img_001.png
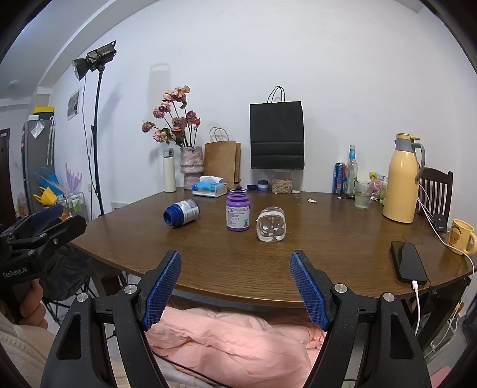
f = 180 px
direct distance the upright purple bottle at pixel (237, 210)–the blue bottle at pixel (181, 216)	15.1 cm
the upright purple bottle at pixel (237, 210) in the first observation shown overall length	10.8 cm
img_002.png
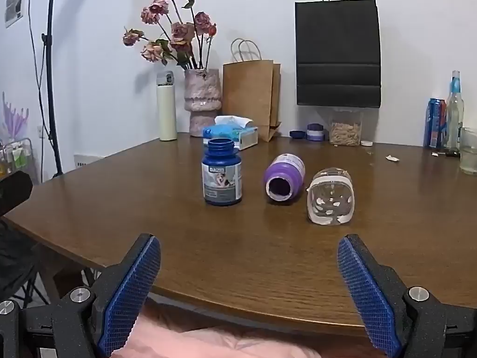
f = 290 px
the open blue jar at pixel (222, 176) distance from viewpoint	43.1 cm
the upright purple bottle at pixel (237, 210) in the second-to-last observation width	6.0 cm
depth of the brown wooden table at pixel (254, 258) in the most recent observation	31.1 cm
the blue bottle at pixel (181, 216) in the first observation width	6.6 cm
